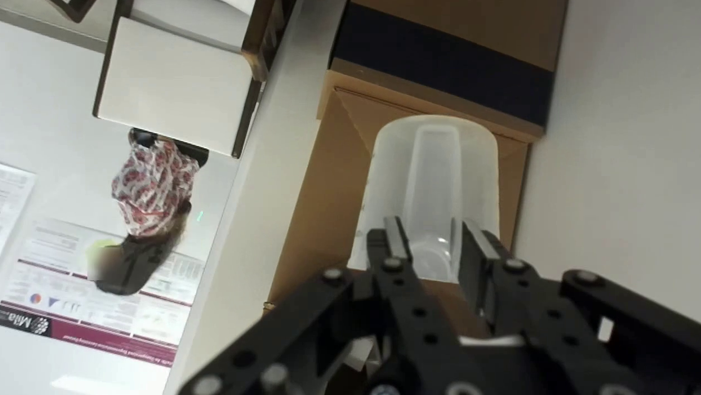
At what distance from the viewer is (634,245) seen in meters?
0.64

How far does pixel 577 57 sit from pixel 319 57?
0.73m

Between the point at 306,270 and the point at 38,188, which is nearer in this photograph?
the point at 306,270

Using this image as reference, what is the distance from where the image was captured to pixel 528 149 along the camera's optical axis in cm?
104.7

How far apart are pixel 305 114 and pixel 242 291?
57.8 cm

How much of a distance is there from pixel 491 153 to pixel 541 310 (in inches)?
4.33

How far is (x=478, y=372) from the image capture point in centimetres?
7.8

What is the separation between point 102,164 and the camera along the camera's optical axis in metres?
2.59

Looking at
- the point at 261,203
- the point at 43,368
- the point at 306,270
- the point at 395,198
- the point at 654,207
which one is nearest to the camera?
the point at 395,198

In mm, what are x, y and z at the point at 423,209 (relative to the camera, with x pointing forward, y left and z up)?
(174, -31, -5)

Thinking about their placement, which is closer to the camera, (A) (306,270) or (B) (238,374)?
(B) (238,374)

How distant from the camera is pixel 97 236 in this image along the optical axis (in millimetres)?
2508

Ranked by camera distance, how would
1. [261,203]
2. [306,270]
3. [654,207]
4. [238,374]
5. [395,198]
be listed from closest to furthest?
[238,374], [395,198], [654,207], [306,270], [261,203]

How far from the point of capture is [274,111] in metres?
1.30

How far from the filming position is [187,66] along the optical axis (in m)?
1.26

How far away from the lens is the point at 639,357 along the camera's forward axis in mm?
103

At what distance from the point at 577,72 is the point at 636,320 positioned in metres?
0.99

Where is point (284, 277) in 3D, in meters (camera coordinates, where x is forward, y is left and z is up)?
(0.951, 0.155, -0.186)

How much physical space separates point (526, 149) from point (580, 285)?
99.5cm

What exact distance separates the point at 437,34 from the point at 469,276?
3.135 feet

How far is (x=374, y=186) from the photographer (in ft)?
0.64

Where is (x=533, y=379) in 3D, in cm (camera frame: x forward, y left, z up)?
(8.6, -3.9, -3.8)
